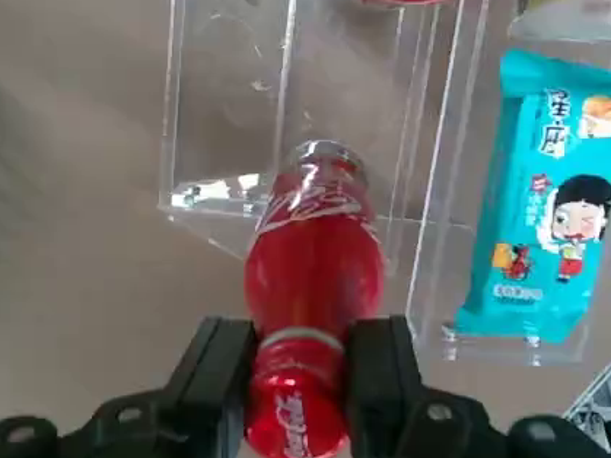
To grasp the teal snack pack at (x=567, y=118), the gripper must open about 5.0 centimetres.
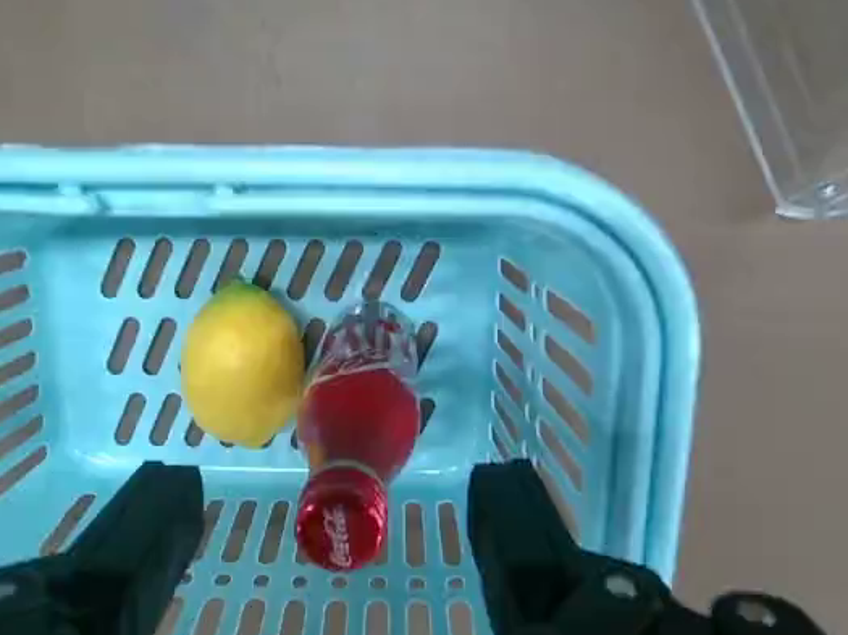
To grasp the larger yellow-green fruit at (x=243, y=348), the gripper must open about 6.2 centimetres.
